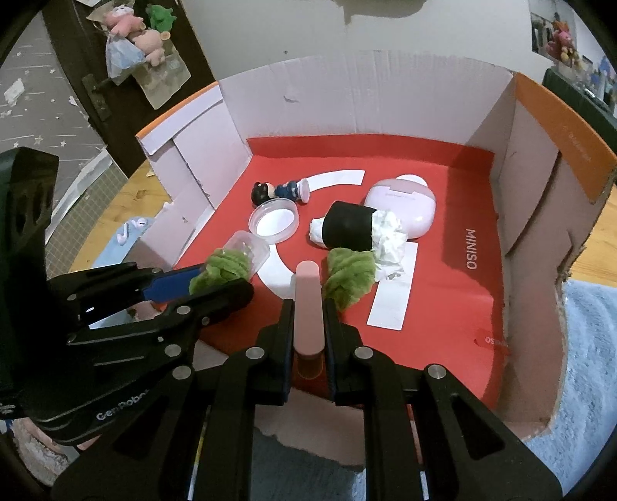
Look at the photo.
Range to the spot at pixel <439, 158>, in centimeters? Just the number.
18.1

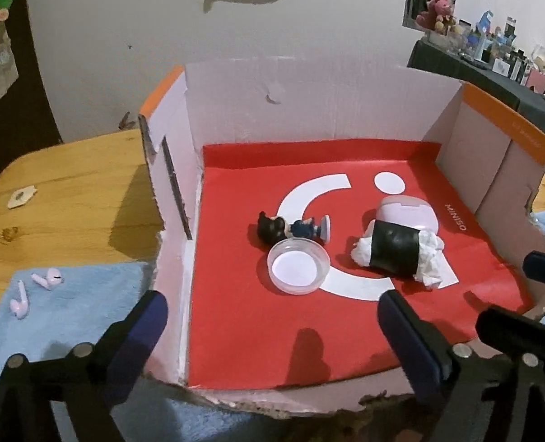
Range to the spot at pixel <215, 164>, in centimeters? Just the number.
25.9

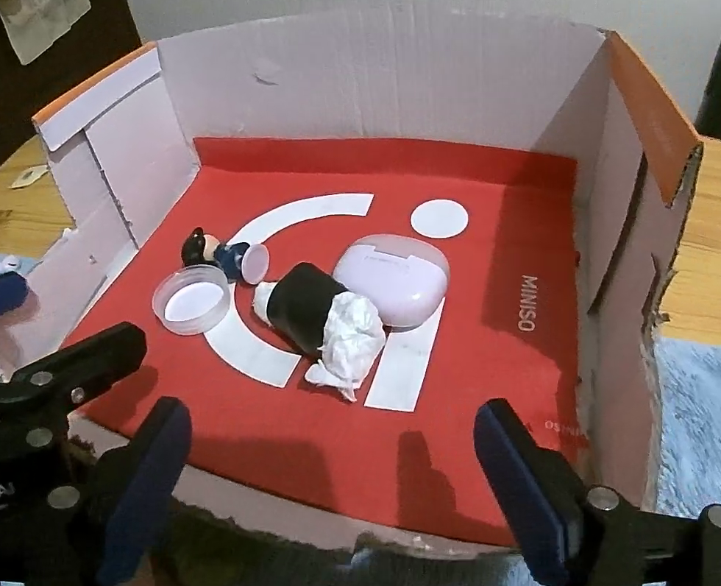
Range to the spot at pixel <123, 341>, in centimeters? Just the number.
13.8

